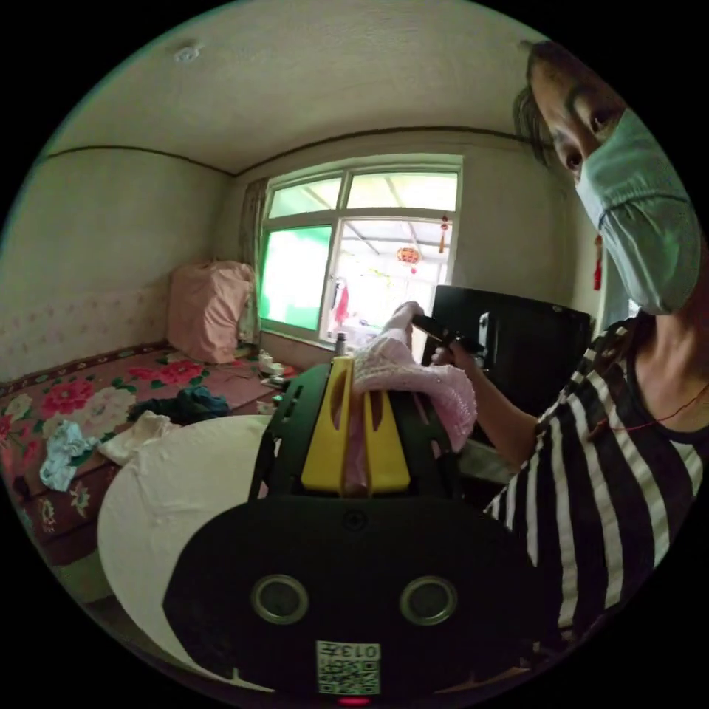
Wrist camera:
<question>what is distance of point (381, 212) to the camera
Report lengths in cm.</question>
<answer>The camera is 162.9 centimeters from point (381, 212).</answer>
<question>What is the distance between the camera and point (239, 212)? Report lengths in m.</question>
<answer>It's 2.011 meters away.</answer>
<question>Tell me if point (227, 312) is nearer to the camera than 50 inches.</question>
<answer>No.</answer>
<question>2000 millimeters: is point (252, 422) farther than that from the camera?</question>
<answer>No.</answer>
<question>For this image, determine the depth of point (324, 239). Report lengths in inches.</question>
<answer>Roughly 80.6 inches.</answer>
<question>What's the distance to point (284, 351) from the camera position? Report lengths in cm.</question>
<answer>I'd say 239.5 centimeters.</answer>
